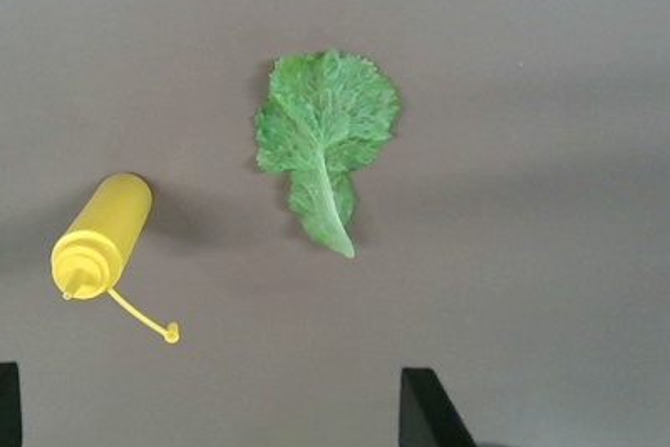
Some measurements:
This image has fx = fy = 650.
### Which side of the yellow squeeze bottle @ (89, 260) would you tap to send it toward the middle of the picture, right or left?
Left.

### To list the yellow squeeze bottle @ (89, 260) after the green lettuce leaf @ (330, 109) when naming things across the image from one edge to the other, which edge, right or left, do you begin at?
Right.

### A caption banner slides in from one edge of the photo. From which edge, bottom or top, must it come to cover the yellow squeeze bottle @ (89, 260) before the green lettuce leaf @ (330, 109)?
Bottom.

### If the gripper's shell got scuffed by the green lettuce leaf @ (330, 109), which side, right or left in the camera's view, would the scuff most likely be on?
Right.

